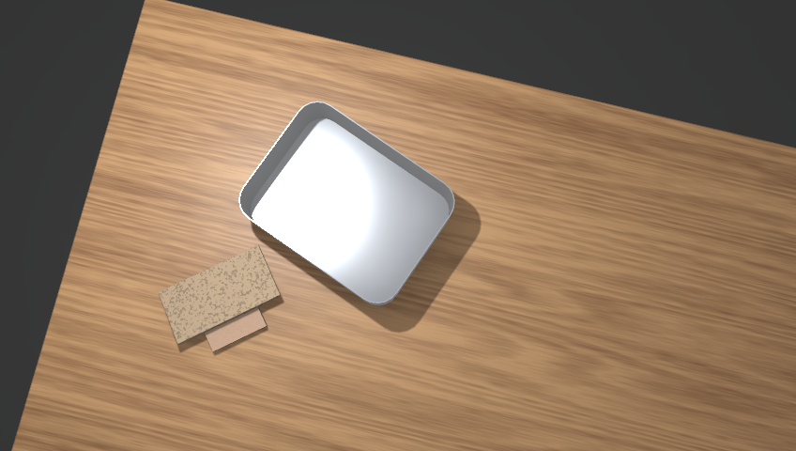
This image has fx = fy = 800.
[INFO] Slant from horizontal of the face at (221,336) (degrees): 0
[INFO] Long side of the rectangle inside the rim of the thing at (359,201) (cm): 24.3
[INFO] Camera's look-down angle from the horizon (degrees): 82
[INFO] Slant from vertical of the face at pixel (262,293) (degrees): 77
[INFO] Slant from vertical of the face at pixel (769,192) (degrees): 90
